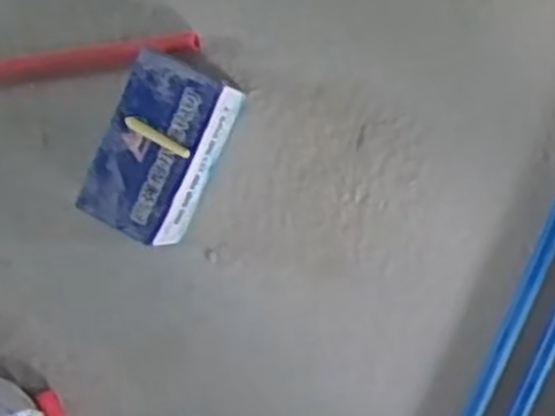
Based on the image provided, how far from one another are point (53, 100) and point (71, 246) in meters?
0.166

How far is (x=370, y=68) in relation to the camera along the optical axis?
0.903 metres

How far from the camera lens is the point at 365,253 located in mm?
907

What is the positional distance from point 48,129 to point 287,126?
28.9cm

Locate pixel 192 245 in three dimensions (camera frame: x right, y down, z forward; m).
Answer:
(-0.091, 0.041, 0.960)

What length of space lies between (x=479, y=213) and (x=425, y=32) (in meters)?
0.195

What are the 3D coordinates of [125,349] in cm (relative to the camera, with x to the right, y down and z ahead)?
(-16.7, 15.9, 98.9)

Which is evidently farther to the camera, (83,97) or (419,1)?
(83,97)

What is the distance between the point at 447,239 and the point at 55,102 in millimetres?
464

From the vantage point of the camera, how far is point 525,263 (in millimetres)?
864

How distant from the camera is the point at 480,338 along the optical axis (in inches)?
34.42

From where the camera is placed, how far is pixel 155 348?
97.7 centimetres

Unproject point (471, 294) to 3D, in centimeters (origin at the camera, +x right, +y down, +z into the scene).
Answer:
(20.2, 9.0, 87.8)

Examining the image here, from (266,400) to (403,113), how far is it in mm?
341

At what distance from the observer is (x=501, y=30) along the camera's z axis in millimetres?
863

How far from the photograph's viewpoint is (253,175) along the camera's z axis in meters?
0.941

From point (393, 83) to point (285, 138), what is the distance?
5.06 inches

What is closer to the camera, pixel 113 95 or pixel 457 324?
pixel 457 324

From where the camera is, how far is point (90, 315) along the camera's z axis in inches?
40.02

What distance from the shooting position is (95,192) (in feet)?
3.031
